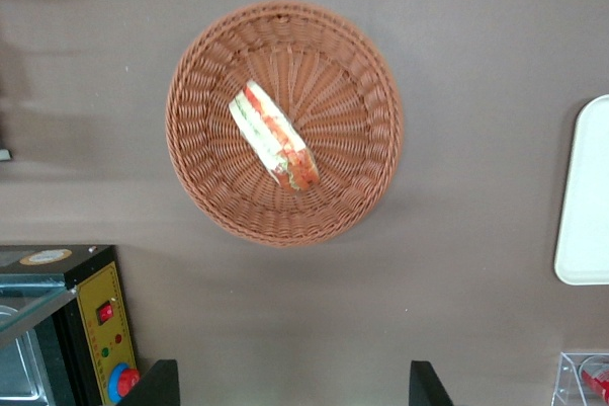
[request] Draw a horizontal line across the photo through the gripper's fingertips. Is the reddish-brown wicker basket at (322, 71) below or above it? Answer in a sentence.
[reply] The reddish-brown wicker basket at (322, 71) appears above the gripper's fingertips in the photo.
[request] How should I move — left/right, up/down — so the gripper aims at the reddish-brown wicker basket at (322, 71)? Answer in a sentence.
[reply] 0.009 metres to the right and 0.209 metres up should do it.
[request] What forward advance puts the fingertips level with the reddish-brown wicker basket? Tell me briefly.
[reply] 0.375 metres forward.
